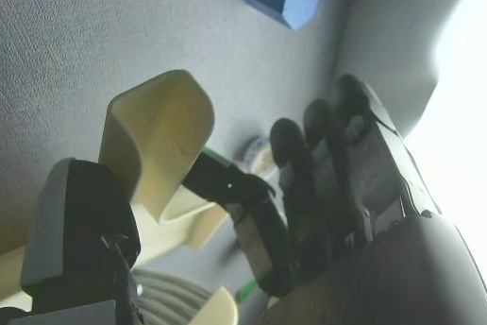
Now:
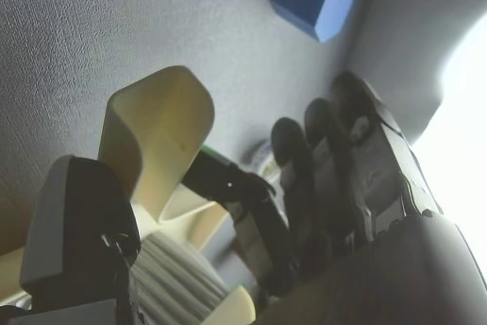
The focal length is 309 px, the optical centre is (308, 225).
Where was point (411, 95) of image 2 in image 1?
[405, 79]
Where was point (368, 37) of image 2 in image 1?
[356, 21]
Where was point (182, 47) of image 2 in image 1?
[147, 47]
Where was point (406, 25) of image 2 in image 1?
[392, 5]
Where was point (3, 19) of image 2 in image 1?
out of view
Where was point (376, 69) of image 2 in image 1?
[366, 54]
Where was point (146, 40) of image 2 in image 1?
[106, 43]
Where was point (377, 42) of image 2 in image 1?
[366, 25]
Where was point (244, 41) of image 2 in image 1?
[216, 36]
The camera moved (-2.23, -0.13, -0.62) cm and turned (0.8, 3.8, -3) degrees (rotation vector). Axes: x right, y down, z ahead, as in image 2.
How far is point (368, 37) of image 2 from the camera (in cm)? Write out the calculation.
Match in image 1: (356, 21)
Lens distortion: small
Corrected for the turn = (356, 21) rotated by (-0.8, -3.8, 3) degrees = (345, 31)
Parallax in x = 345 − 368 = -23 px
Pixels from centre = 345 − 308 = 37 px
Depth = (focal length × move right − pixels from centre × move ahead) / parallax = (309 × (-2.23) − 37 × (-0.62)) / (-23) = (-689.07 − (-22.94)) / (-23) = -666.13 / (-23) = 29.0 cm
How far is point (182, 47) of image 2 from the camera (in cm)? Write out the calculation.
Match in image 1: (147, 47)
Lens distortion: small
Corrected for the turn = (147, 47) rotated by (-0.8, -3.8, 3) degrees = (131, 37)
Parallax in x = 131 − 182 = -51 px
Pixels from centre = 131 − 308 = -177 px
Depth = (focal length × move right − pixels from centre × move ahead) / parallax = (309 × (-2.23) − (-177) × (-0.62)) / (-51) = (-689.07 − 109.74) / (-51) = -798.81 / (-51) = 15.7 cm
